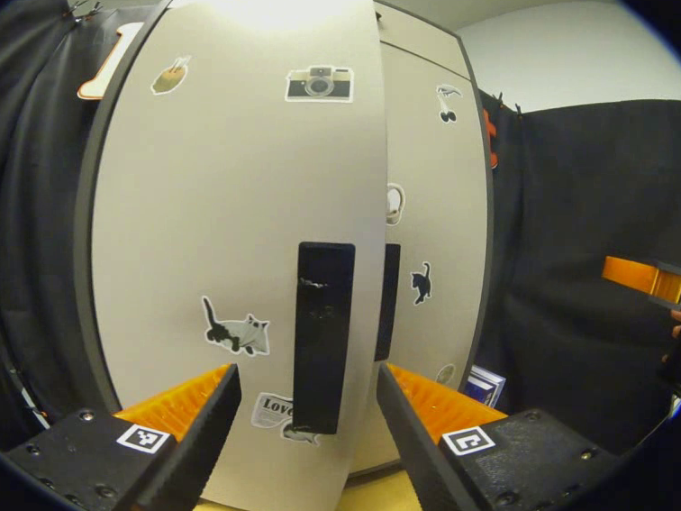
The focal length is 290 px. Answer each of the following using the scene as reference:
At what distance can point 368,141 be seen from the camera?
174 mm

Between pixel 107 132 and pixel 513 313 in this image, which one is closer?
pixel 107 132

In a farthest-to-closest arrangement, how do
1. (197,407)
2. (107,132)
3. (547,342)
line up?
(547,342), (107,132), (197,407)

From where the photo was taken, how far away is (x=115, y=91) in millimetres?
154

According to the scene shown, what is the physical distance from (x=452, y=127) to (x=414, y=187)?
13.4 centimetres

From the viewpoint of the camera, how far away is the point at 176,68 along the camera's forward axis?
161 mm

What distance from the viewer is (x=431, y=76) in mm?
324

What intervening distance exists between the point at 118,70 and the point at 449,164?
39.7cm

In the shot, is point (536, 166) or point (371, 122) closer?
point (371, 122)

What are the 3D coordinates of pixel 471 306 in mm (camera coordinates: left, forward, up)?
(-185, 370, -82)

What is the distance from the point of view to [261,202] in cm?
17.4

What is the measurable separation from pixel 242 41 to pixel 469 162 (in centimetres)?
32.5

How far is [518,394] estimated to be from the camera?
73.1 cm

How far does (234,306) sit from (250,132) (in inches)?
5.28

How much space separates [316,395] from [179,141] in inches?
9.02

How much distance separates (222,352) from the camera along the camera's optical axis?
18.1 cm

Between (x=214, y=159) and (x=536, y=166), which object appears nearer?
(x=214, y=159)

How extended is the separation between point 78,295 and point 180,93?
0.205 metres

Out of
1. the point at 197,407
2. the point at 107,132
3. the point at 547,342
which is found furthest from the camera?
the point at 547,342

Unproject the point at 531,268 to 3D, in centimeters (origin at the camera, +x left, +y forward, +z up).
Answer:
(-63.4, 80.0, -5.4)

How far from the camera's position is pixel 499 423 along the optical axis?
0.070 meters

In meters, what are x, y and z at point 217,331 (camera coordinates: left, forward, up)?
(0.083, 0.179, -0.060)

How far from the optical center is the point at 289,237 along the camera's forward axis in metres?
0.176
